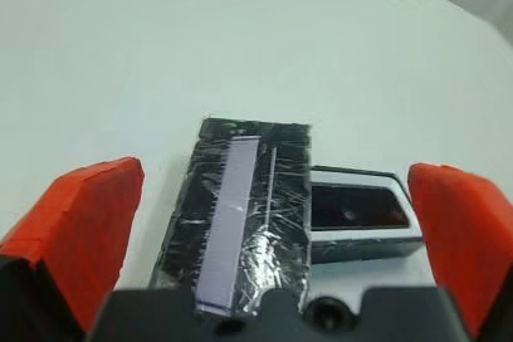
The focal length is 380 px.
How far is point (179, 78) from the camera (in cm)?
24.5
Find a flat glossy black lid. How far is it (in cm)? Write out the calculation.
Position in the image: (242, 214)
Opposite edges: (174, 213), (308, 222)
Size in the image = sqrt((308 - 174)^2 + (222 - 213)^2) = 134 px
Real size ≈ 5.4 cm
Distance from the camera = focal length * real size / size in the image = 380 * 5.4 / 134 = 15.3 cm
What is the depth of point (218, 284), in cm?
12.9
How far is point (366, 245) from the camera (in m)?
0.210
